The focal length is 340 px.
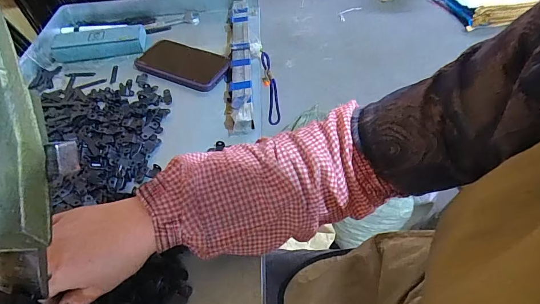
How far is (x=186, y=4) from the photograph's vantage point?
0.68 metres

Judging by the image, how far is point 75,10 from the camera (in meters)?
0.67

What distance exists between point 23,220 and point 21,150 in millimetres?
42

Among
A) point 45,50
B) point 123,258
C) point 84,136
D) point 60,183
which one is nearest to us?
point 123,258

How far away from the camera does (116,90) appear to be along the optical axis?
53.6cm

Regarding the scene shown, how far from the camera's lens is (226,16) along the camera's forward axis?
26.08 inches

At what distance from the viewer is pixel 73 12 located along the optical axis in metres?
0.68

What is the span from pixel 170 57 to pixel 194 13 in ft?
0.45

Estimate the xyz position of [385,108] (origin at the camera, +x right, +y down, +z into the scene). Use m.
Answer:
(0.109, -0.041, 0.318)

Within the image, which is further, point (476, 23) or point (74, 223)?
point (476, 23)

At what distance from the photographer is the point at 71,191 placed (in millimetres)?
410

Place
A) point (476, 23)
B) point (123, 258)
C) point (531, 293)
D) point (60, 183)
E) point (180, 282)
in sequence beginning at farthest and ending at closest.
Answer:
point (476, 23), point (60, 183), point (180, 282), point (123, 258), point (531, 293)

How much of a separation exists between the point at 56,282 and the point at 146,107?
291 mm

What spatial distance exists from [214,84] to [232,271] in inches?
11.83

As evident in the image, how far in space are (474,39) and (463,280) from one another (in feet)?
7.11

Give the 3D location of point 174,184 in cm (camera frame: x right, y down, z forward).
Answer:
(-8.8, 3.0, 31.1)

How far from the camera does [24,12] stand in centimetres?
148.0

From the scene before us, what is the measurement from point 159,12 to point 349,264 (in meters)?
0.59

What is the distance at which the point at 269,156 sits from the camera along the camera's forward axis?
33.3cm

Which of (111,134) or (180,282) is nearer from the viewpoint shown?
(180,282)

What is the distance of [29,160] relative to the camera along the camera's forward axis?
0.635 feet

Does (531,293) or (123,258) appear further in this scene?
(123,258)

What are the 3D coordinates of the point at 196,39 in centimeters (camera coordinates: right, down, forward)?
(-14.3, -21.7, 65.2)
